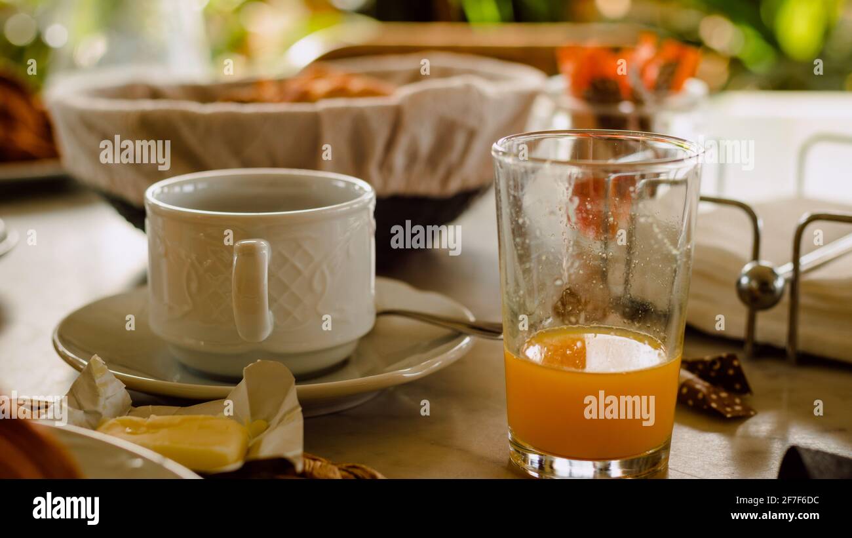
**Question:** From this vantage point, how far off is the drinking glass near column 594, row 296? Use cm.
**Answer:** 44.3 cm from the camera.

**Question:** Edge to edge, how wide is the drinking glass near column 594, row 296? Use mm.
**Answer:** Maybe 58 mm.

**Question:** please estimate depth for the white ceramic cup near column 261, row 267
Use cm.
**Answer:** Maybe 46.0 cm.

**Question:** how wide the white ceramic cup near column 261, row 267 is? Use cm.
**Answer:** I'd say 7.8 cm.

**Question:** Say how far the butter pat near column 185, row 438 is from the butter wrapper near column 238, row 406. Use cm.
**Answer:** About 2.6 cm.

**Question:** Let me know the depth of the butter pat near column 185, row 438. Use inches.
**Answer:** 16.5 in, roughly.

